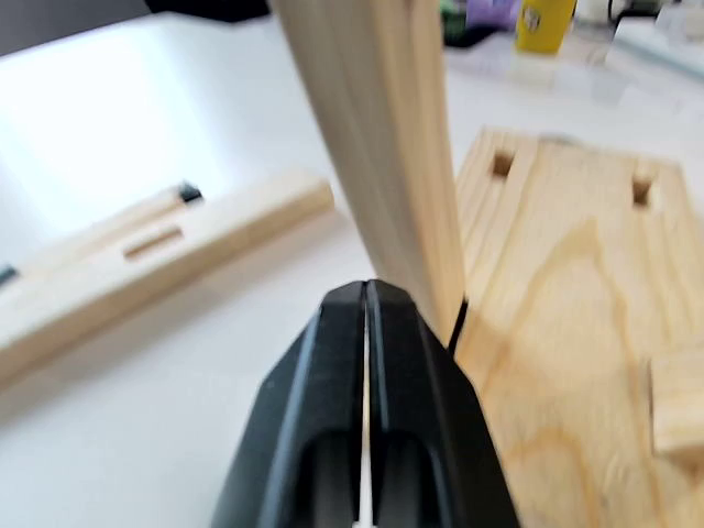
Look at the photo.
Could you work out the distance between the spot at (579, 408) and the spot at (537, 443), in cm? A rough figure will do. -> ~2 cm
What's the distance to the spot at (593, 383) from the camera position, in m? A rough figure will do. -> Its depth is about 0.12 m.
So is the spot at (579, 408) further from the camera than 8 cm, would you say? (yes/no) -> Yes.
